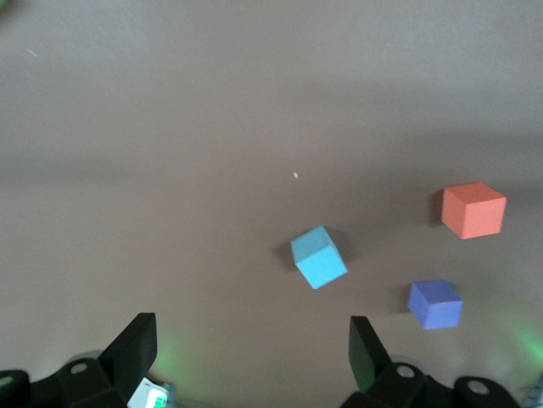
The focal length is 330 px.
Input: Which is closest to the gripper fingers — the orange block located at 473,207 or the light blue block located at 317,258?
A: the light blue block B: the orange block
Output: A
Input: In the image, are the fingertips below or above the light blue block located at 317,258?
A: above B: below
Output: B
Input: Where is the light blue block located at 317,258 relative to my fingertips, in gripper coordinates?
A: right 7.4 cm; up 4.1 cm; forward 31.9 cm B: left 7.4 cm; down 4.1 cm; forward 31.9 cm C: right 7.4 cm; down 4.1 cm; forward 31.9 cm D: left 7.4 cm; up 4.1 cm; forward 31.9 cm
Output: C
